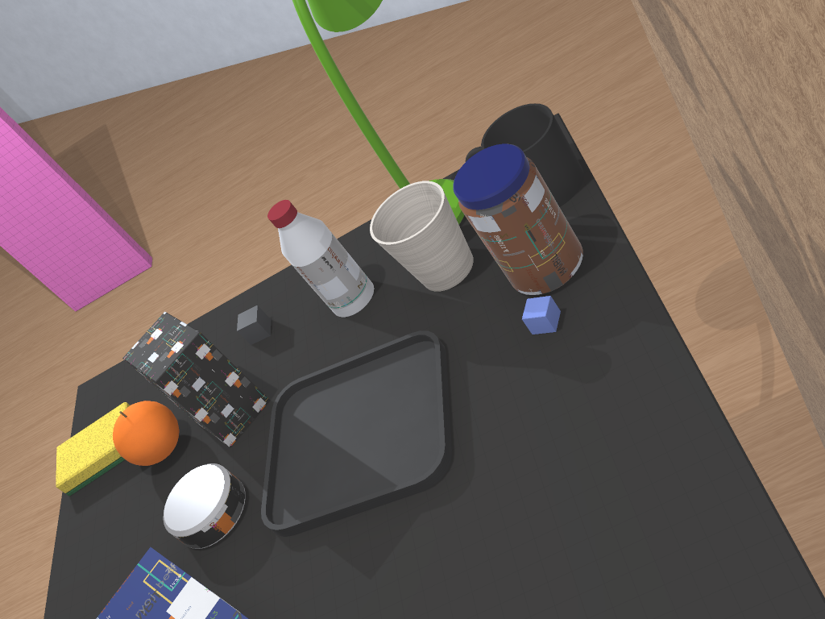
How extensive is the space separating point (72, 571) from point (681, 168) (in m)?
1.802

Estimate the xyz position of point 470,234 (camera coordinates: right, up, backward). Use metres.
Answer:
(0.066, 0.086, -1.118)

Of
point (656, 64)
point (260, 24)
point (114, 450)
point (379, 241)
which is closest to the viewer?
point (379, 241)

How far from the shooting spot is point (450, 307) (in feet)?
3.460

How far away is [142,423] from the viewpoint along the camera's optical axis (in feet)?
3.596

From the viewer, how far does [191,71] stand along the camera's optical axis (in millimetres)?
4395

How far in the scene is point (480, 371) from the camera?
97.0 centimetres

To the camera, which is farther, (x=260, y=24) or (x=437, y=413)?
(x=260, y=24)

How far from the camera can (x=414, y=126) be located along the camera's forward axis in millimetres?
3180

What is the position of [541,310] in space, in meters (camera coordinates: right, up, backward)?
(0.124, -0.001, -0.945)

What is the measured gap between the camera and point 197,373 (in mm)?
1040

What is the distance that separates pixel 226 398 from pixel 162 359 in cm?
8.5

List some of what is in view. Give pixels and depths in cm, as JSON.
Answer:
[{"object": "sponge", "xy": [88, 454], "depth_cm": 118.0}, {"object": "cup", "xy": [432, 246], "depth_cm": 102.3}]

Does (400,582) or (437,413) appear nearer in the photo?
(400,582)

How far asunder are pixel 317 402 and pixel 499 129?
14.18 inches

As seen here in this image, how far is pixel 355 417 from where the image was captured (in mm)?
1016

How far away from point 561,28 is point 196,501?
8.078 feet

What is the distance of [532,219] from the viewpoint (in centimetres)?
92.7
